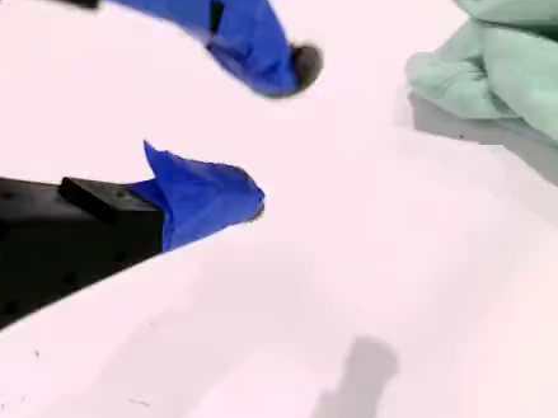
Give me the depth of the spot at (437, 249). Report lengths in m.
About 0.171 metres from the camera.
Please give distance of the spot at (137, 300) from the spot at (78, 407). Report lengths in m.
roughly 0.055 metres
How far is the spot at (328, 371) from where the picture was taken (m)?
0.164 metres, roughly.
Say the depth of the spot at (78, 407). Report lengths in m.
Estimated at 0.219 metres.
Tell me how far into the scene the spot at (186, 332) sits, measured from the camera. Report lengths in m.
0.214 metres.
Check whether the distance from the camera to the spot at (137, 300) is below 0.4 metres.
yep
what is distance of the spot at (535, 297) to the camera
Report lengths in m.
Around 0.142 metres.
